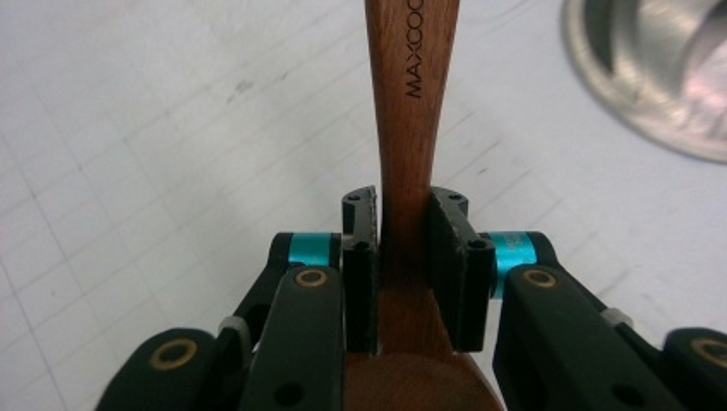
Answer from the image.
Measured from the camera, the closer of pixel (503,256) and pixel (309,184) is pixel (503,256).
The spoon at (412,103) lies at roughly 8.6 cm from the camera.
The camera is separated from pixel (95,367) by 15.1 cm.
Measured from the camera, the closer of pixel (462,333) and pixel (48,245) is pixel (462,333).
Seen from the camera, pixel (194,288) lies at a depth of 16.0 cm.
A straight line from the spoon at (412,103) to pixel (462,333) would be 5.2 cm long.
